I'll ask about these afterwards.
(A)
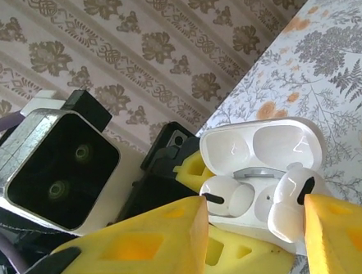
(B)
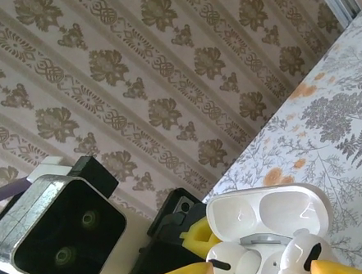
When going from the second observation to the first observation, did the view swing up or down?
Down
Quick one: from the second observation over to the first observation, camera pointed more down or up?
Down
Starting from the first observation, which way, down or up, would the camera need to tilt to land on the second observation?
Up
